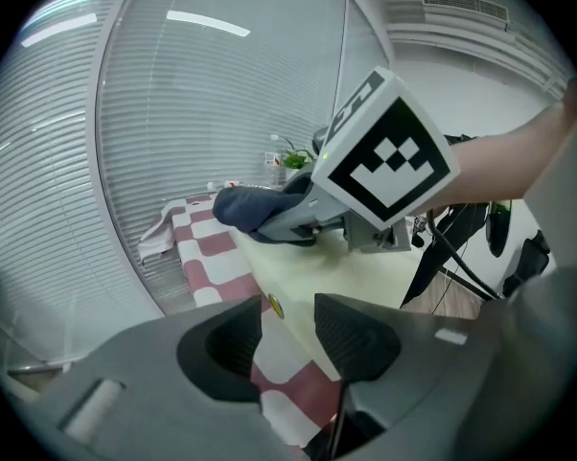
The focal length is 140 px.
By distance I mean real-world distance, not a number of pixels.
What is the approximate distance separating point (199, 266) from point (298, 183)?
0.192 meters

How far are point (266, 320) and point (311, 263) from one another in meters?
0.087

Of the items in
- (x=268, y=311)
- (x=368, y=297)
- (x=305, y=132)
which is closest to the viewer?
(x=368, y=297)

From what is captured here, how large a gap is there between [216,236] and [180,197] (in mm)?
312

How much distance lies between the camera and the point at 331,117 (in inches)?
29.79

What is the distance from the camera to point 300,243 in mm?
168

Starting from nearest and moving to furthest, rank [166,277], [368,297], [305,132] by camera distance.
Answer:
[368,297] → [166,277] → [305,132]

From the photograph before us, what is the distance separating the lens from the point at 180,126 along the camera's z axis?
13.16 inches

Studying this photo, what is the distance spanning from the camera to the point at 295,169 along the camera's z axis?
62.2 cm

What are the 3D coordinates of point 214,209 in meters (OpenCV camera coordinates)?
(-0.088, -0.025, 0.160)

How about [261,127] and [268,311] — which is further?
[261,127]

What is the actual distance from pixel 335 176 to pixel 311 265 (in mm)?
91

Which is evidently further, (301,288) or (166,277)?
(166,277)

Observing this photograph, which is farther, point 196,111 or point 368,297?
point 196,111

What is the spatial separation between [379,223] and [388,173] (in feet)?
0.117

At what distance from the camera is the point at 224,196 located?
160 mm

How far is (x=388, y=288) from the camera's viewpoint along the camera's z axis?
12.6 cm

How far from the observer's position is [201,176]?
18.27 inches

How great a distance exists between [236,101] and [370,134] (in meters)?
0.601

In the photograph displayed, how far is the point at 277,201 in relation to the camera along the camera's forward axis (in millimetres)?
155

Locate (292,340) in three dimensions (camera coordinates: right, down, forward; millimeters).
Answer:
(5, 119, 134)

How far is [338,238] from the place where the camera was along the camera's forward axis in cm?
20.4

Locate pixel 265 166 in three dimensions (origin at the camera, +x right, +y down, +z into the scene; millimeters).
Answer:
(-98, -269, 569)
